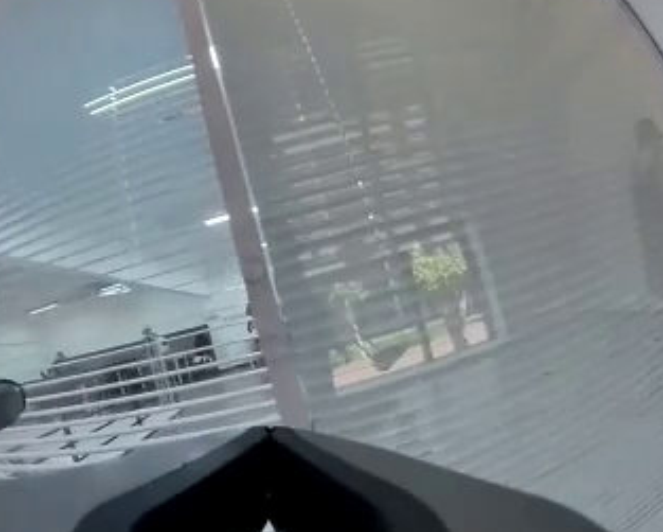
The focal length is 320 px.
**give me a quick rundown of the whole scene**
The camera looks at a glass window with horizontal blinds and a tilted frame bar running down it. Ceiling lights and dark furniture show on the left, while a small green tree or bush shows on the right, with some of the view looking like reflections. Dark gripper parts fill the bottom edge.

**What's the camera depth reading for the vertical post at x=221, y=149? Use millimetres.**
Seen from the camera, the vertical post at x=221, y=149 lies at a depth of 372 mm.

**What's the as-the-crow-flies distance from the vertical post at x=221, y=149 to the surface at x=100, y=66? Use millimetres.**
The direct distance between the vertical post at x=221, y=149 and the surface at x=100, y=66 works out to 282 mm.

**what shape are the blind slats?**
long, thin, narrow strips

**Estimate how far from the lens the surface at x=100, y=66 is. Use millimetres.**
From where the picture was taken, the surface at x=100, y=66 is about 383 mm away.

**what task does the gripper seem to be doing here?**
No clear task is visible; the gripper is just facing a window with blinds.

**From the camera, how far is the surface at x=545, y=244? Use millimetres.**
In camera coordinates, the surface at x=545, y=244 has a depth of 391 mm.

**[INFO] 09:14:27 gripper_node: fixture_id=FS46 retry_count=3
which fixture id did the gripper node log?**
FS46

